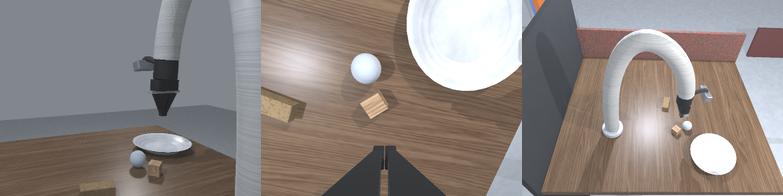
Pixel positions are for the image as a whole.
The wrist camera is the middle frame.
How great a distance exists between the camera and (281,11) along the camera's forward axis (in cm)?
22.3

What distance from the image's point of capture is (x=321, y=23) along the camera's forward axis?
227 millimetres

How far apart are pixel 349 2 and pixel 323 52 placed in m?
0.079

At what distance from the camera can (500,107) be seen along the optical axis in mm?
263

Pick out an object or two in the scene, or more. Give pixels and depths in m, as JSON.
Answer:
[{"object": "plate", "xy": [474, 31], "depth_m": 0.230}, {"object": "ball", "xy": [365, 68], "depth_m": 0.202}, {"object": "block", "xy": [374, 104], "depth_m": 0.229}, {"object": "box", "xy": [269, 104], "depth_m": 0.233}]

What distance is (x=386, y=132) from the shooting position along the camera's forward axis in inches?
10.63

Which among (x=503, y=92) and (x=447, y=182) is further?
(x=447, y=182)

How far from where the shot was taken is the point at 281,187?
0.964 ft

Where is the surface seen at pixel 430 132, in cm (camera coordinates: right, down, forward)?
(6.9, 6.1, 27.1)

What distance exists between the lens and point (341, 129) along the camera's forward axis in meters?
0.267

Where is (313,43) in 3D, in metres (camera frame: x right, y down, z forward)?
(-0.116, -0.080, 0.234)

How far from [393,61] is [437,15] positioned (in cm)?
8.9

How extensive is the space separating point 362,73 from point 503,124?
0.260 metres

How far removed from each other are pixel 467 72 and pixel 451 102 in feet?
0.178

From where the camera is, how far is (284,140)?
270mm

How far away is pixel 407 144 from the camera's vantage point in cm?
27.7
